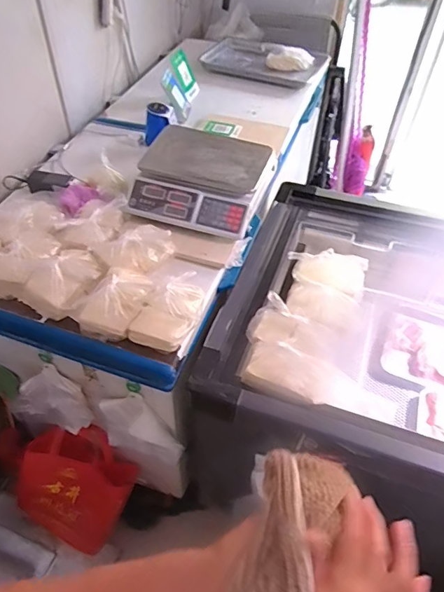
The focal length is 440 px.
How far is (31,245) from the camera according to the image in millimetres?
1087

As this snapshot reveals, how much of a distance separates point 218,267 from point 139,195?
0.298 metres

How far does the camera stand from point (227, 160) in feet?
4.017

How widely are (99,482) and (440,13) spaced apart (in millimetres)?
2672

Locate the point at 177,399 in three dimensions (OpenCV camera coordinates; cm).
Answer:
(-10.3, 23.7, 100.0)

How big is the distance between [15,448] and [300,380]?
3.616 ft

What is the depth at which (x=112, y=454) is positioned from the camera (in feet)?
4.408

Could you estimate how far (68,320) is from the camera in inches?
40.19

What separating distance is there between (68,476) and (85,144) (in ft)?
3.681

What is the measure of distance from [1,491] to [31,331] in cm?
85.0

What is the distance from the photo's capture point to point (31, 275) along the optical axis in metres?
1.028

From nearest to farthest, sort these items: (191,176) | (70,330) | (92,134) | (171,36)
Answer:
(70,330) < (191,176) < (92,134) < (171,36)

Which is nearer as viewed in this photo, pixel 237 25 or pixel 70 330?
pixel 70 330

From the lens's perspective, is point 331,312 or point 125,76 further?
point 125,76

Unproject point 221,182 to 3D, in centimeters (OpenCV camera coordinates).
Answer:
(-0.3, -29.9, 119.0)

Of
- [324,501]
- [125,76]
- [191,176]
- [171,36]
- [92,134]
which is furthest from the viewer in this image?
[171,36]

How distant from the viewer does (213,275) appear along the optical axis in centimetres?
112.4

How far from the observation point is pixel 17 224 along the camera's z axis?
1.115 m

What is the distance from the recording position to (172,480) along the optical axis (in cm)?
144.1

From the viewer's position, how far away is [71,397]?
3.666 ft

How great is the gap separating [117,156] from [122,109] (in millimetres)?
412

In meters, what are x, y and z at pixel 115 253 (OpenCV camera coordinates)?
(-0.260, -0.101, 1.065)

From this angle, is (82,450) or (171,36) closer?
(82,450)
